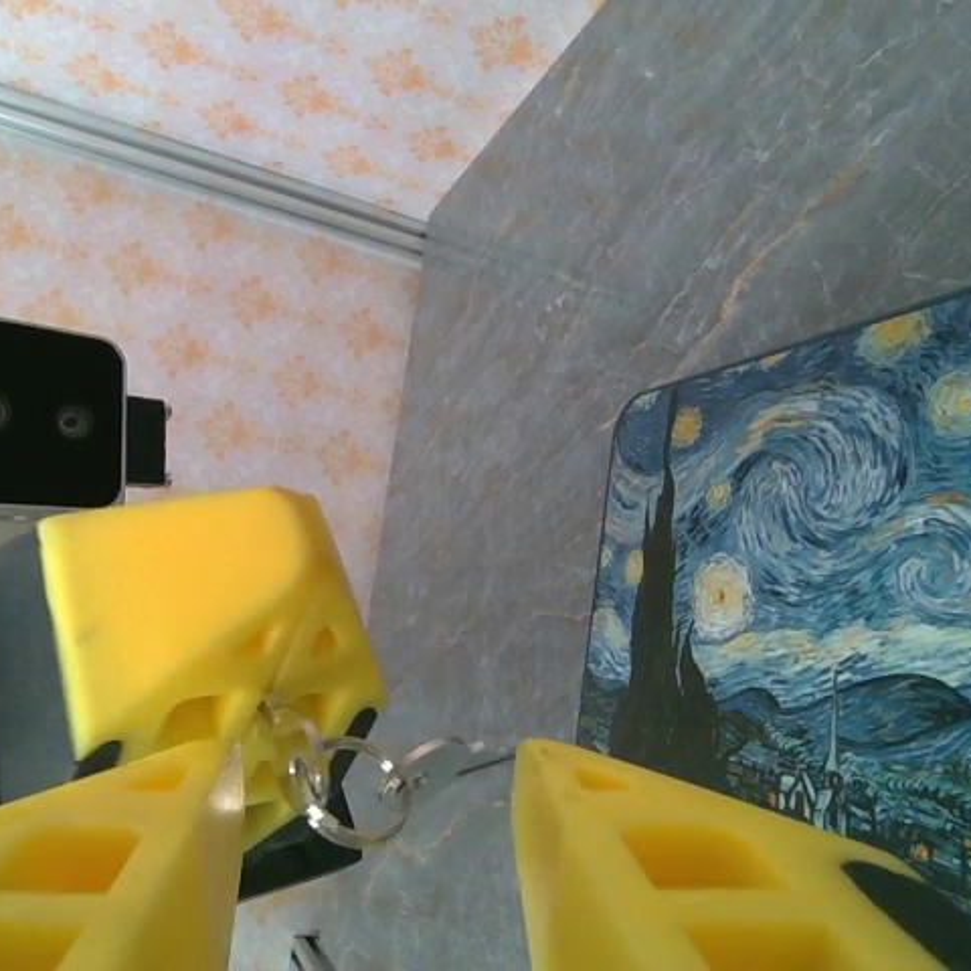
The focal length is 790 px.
Q1. how far forward along the gripper's axis is the starry-night box located at 816,569 relative to the finger tips
Measure in millimeters. Reply in plain English.
A1. Around 89 mm forward.

Q2. Which way to the starry-night box located at 816,569 from the tool tip, left or right? Reply in plain English.
A2. Right, as far as I can tell.

